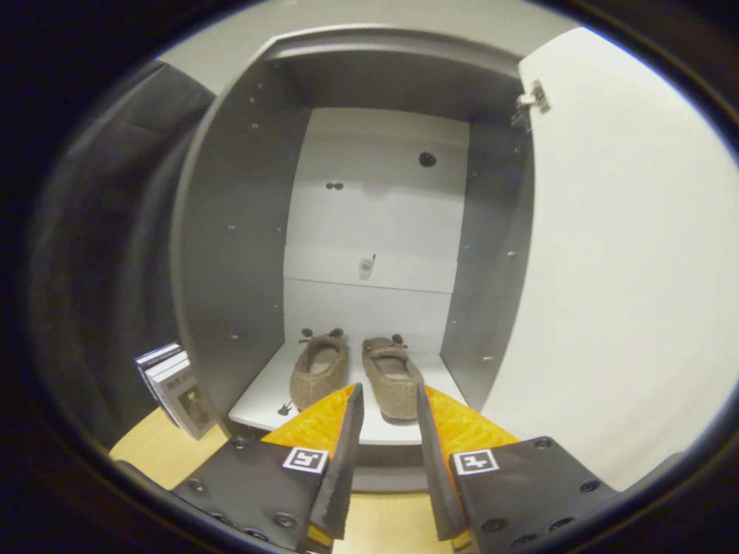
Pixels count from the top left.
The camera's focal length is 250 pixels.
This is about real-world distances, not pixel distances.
Q: Please give distance of pixel [511, 272] from pixel [516, 323].
A: Approx. 68 mm.
Q: Can you measure pixel [506, 157] to pixel [344, 315]?
A: Approx. 428 mm.
Q: Next, the distance between pixel [533, 355] and pixel [504, 313].
A: Approx. 79 mm.
